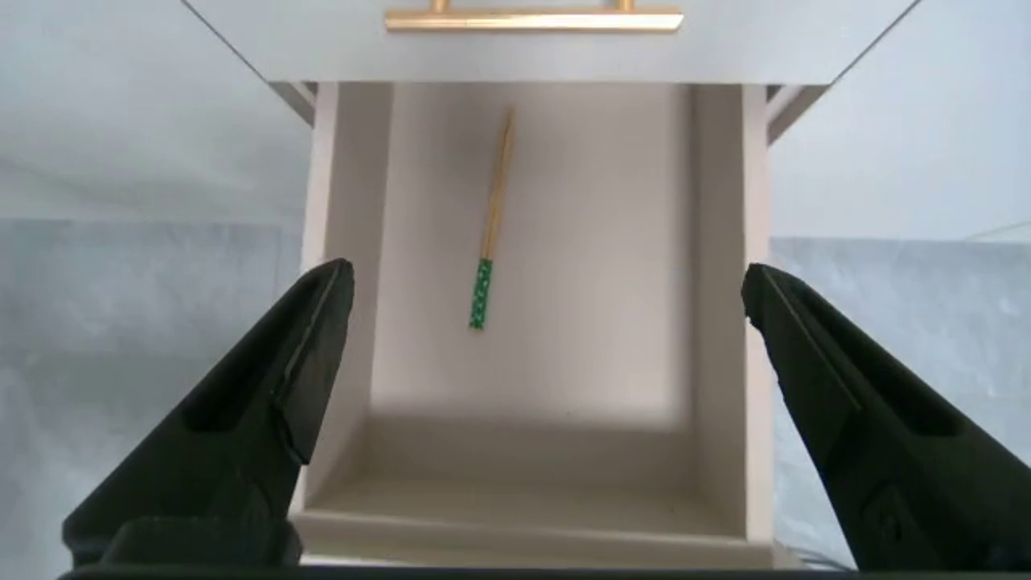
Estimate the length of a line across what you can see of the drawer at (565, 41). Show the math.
Actual span ≈ 35.1 cm
Opposite edges: (229, 41), (872, 41)
Apparent span = 872 - 229 = 643 px
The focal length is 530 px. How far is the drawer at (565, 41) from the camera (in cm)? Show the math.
Depth = focal length * actual span / apparent span = 530 * 35.1 / 643 = 28.9 cm
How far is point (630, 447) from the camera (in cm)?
51.8
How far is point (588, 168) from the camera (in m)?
0.543
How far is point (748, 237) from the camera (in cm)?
38.6
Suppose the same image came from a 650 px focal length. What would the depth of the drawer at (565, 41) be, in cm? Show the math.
Depth = focal length * actual span / apparent span = 650 * 35.1 / 643 = 35.5 cm
